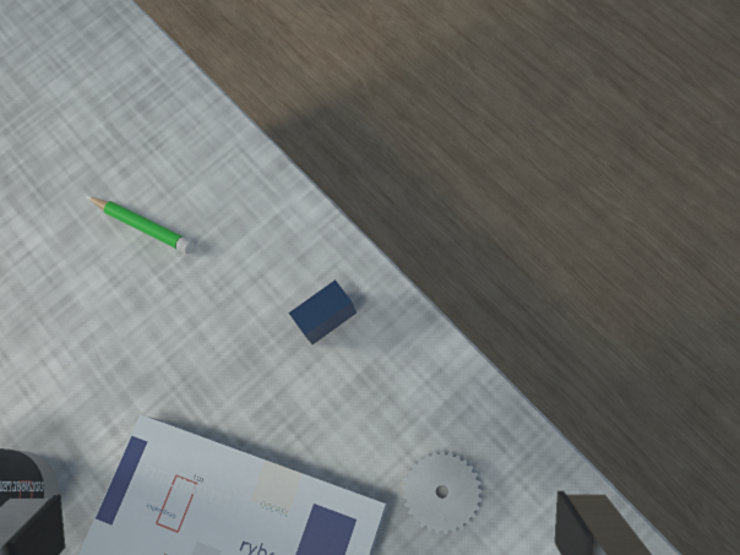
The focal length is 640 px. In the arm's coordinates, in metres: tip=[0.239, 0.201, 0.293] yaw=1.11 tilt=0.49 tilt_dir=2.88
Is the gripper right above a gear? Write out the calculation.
Gear: at (447, 506)
Where the gripper would land: (392, 501)
Offset right in the picture ≈ 0.032 m
Offset up in the picture ≈ -0.003 m
Picture right, in the arm's axes = (cos(yaw), sin(yaw)) = (cos(1.11), sin(1.11)) = (0.445, 0.896)
Picture up, in the arm's axes = (-sin(yaw), cos(yaw)) = (-0.896, 0.445)
Move = offset right × picture right + offset up × picture up = 0.032 × (0.445, 0.896) + (-0.003) × (-0.896, 0.445) = (0.017, 0.027) m
Target = tip + move = (0.239, 0.201) + (0.017, 0.027) = (0.256, 0.228) m
Length of the move = √(0.017² + 0.027²) = 0.032 m
Lined up (within 0.02 m)? 0.032 ≥ 0.02, so no
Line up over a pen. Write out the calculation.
Pen: at (145, 226)
Where the gripper would land: (392, 501)
Offset right in the picture ≈ -0.166 m
Offset up in the picture ≈ 0.179 m
Picture right, in the arm's axes = (cos(yaw), sin(yaw)) = (cos(1.11), sin(1.11)) = (0.445, 0.896)
Picture up, in the arm's axes = (-sin(yaw), cos(yaw)) = (-0.896, 0.445)
Move = offset right × picture right + offset up × picture up = -0.166 × (0.445, 0.896) + 0.179 × (-0.896, 0.445) = (-0.234, -0.069) m
Target = tip + move = (0.239, 0.201) + (-0.234, -0.069) = (0.005, 0.132) m
Length of the move = √((-0.234)² + (-0.069)²) = 0.244 m
Already lined up (within 0.02 m)? 0.244 ≥ 0.02, so no
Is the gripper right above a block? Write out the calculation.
Block: at (322, 311)
Where the gripper would land: (392, 501)
Offset right in the picture ≈ -0.040 m
Offset up in the picture ≈ 0.110 m
Picture right, in the arm's axes = (cos(yaw), sin(yaw)) = (cos(1.11), sin(1.11)) = (0.445, 0.896)
Picture up, in the arm's axes = (-sin(yaw), cos(yaw)) = (-0.896, 0.445)
Move = offset right × picture right + offset up × picture up = -0.040 × (0.445, 0.896) + 0.110 × (-0.896, 0.445) = (-0.116, 0.013) m
Target = tip + move = (0.239, 0.201) + (-0.116, 0.013) = (0.123, 0.214) m
Length of the move = √((-0.116)² + 0.013²) = 0.117 m
Lined up (within 0.02 m)? 0.117 ≥ 0.02, so no
